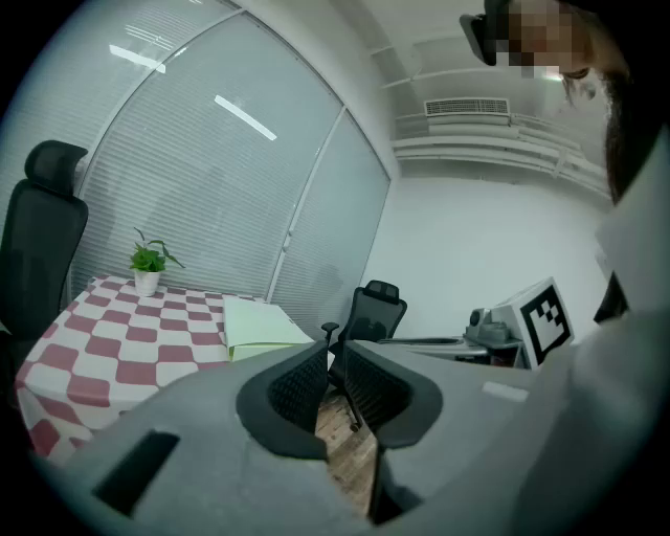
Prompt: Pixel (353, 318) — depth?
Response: ~1.46 metres

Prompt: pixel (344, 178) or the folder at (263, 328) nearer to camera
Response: the folder at (263, 328)

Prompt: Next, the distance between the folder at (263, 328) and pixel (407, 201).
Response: ~2.09 metres

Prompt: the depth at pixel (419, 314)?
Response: ~1.49 metres

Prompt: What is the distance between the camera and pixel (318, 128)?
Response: ~0.93 metres

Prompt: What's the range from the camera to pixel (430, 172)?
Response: ~1.85 metres

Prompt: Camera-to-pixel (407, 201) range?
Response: ~1.86 metres

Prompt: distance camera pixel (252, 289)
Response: ~0.88 metres

